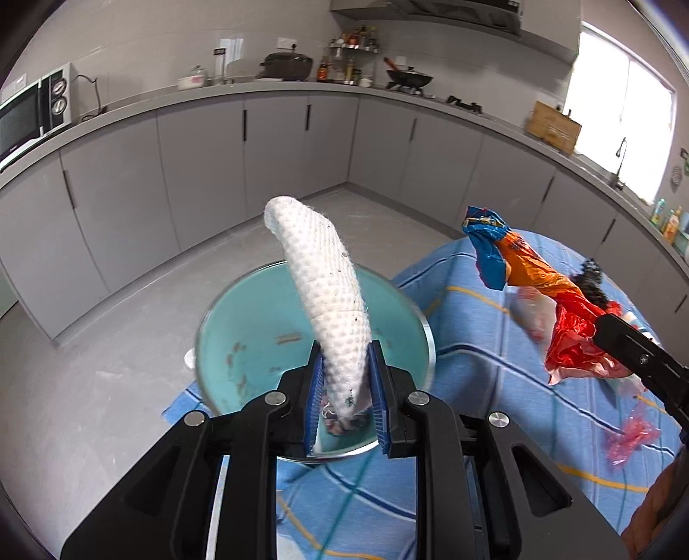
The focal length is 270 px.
Which lies at a shorter distance from the camera: the wrapper at (530, 276) or the teal bowl-shaped bin at (246, 328)?
wrapper
Is pixel (408, 200) in front of the white dimpled foam sleeve at (321, 276), as seen from the camera? Write 1 for yes and 0 for no.
0
Is pixel (211, 128) nearer to the camera than pixel (533, 105), or the other way round?
pixel (211, 128)
